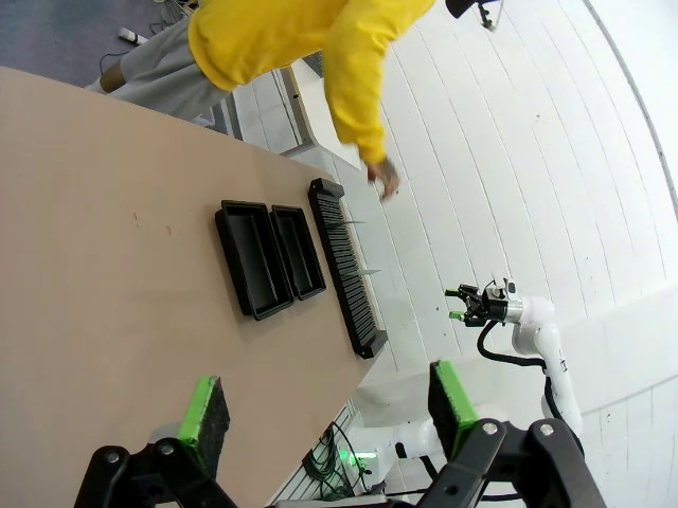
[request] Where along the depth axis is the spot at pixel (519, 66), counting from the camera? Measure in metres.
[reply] 1.82
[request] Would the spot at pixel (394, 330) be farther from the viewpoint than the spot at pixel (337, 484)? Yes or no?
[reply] Yes.
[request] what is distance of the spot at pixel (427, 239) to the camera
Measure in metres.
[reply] 2.05
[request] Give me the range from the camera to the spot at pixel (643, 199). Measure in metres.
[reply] 1.62
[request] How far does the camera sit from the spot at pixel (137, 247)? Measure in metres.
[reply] 0.41
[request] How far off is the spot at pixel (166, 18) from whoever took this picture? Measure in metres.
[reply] 2.04
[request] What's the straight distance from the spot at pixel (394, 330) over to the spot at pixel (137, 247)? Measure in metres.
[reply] 1.88
